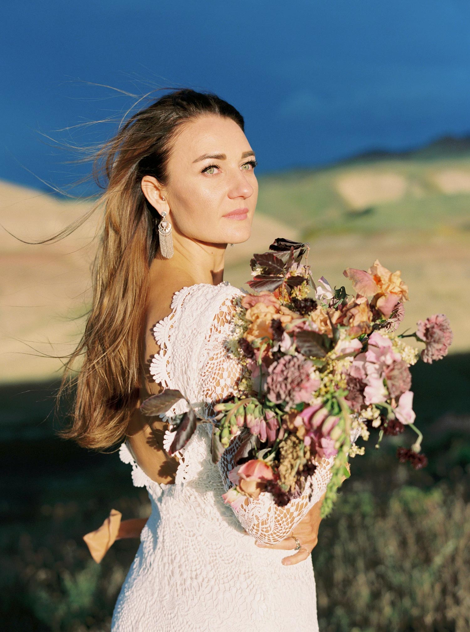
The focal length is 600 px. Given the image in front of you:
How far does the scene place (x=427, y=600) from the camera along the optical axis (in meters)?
4.06

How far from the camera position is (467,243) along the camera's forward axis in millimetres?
9039

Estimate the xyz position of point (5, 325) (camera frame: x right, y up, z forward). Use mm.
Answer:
(-2851, -113, 7395)

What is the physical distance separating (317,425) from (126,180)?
1319mm

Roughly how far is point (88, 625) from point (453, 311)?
21.9 ft

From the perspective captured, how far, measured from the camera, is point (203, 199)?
2010 millimetres

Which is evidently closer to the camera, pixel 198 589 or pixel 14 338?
pixel 198 589

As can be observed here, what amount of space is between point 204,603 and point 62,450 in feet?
22.4

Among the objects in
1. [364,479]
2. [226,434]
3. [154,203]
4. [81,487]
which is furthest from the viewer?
[81,487]

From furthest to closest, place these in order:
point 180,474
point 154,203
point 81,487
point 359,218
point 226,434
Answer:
point 359,218 > point 81,487 > point 154,203 > point 180,474 > point 226,434

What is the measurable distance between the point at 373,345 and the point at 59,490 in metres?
6.96

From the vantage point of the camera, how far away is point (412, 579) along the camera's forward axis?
14.0 feet

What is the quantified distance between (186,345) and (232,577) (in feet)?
2.46

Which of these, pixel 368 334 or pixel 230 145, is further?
pixel 230 145

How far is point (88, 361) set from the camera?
215cm

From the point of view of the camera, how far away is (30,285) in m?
3.12

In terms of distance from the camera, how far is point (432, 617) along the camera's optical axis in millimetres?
3930

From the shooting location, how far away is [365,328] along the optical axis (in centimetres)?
146

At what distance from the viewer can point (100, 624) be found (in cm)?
415

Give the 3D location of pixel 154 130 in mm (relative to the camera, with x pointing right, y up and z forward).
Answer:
(-291, 668, 2148)

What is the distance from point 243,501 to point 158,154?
122cm

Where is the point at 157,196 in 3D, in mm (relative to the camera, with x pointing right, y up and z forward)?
(-278, 430, 2143)

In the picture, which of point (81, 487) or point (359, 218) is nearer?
point (81, 487)
